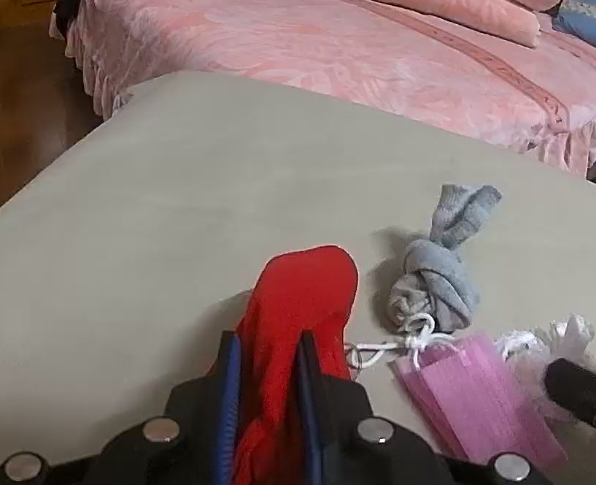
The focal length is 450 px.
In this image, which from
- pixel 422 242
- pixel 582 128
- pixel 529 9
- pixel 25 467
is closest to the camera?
pixel 25 467

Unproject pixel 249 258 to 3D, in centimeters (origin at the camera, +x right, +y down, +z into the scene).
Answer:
(-2.6, 0.9, 24.5)

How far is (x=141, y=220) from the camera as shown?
25.4cm

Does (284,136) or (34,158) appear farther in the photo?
(34,158)

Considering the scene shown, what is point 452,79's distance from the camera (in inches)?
29.27

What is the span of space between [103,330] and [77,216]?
90mm

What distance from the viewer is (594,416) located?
125 mm

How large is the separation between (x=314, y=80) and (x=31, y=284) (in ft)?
1.57

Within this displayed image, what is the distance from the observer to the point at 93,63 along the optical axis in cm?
112.7

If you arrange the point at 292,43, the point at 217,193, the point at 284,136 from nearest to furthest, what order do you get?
the point at 217,193, the point at 284,136, the point at 292,43

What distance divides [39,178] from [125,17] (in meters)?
0.81

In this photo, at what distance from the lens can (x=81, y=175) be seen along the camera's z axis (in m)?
0.28

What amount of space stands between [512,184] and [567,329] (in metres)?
0.22

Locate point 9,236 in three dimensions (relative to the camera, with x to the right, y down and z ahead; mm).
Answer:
(-169, -3, 224)

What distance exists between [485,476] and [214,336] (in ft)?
0.50

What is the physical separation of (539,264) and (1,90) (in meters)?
1.97

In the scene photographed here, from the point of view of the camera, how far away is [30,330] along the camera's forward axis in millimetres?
182

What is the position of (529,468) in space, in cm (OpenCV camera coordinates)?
(4.1, 3.9, 6.4)

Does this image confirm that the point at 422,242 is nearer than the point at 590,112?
Yes

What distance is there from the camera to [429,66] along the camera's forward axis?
2.517ft

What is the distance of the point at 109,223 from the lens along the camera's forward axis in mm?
248

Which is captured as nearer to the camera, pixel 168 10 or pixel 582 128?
pixel 168 10

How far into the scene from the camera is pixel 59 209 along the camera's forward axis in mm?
249
